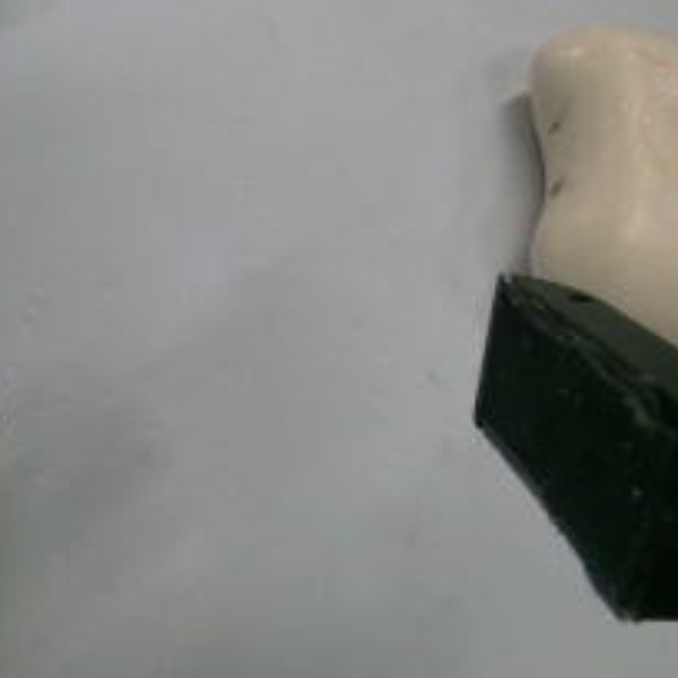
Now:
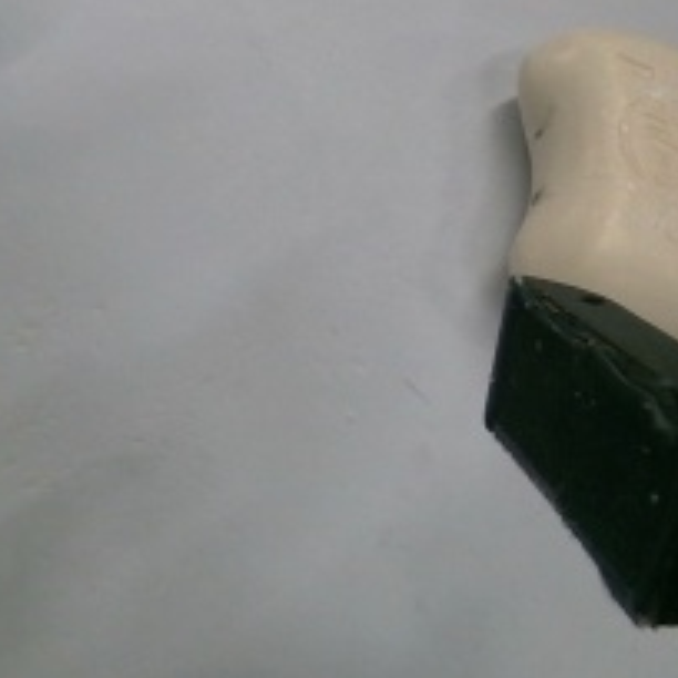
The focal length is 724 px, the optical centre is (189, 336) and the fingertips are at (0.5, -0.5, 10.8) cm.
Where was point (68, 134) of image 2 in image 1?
[77, 104]
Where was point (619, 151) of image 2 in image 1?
[642, 143]
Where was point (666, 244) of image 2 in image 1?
out of view
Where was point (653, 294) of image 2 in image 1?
[677, 285]
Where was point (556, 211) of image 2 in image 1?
[581, 201]
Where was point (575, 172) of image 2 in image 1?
[597, 163]
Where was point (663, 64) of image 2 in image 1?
[676, 61]
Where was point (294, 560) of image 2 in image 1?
[316, 554]
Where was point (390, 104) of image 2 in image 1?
[402, 93]
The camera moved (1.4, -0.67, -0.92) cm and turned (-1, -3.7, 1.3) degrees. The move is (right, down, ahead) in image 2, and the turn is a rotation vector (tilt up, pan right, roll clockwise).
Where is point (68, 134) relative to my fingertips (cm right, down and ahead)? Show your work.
Same point in image 1: (77, 104)
Lens distortion: small
Without the rotation = (77, 104) rotated by (1, 3.7, -1.3) degrees = (119, 94)
Parallax in x = 119 - 68 = 51 px
Pixels from centre = 119 - 189 = -70 px
Depth = (focal length * move right - pixels from centre * move ahead) / parallax = (724 * 1.4 - (-70) * (-0.92)) / 51 = (1013.6 - 64.4) / 51 = 949.2 / 51 = 18.6 cm
Right of the camera = (x - centre x) * depth / focal length = (68 - 189) * 18.6 / 724 = -3.1 cm
Down from the camera = (y - centre y) * depth / focal length = (134 - 336) * 18.6 / 724 = -5.2 cm
Offset = (right, down, depth) - fingertips = (-3.1, -5.2, 18.6) - (0.5, -0.5, 10.8) = (-3.6, -4.7, 7.8) cm
Between the fingers? no
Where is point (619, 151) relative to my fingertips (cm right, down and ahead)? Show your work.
Same point in image 1: (642, 143)
Lens distortion: small
Without the rotation = (642, 143) rotated by (1, 3.7, -1.3) degrees = (707, 109)
Parallax in x = 707 - 619 = 88 px
Pixels from centre = 707 - 189 = 518 px
Depth = (focal length * move right - pixels from centre * move ahead) / parallax = (724 * 1.4 - 518 * (-0.92)) / 88 = (1013.6 - (-476.56)) / 88 = 1490.16 / 88 = 16.9 cm
Right of the camera = (x - centre x) * depth / focal length = (619 - 189) * 16.9 / 724 = 10.0 cm
Down from the camera = (y - centre y) * depth / focal length = (151 - 336) * 16.9 / 724 = -4.3 cm
Offset = (right, down, depth) - fingertips = (10.0, -4.3, 16.9) - (0.5, -0.5, 10.8) = (9.5, -3.8, 6.1) cm
Between the fingers? no
